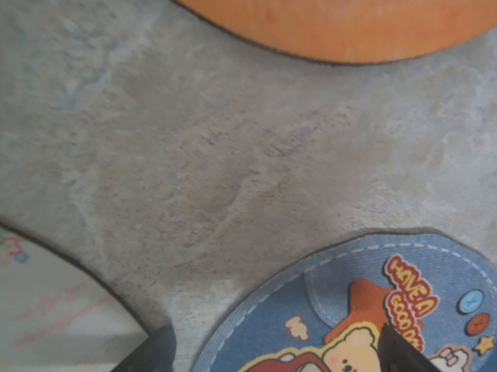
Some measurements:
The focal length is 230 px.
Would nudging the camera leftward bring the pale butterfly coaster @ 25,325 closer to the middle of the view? Yes.
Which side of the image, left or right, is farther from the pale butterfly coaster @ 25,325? Right.
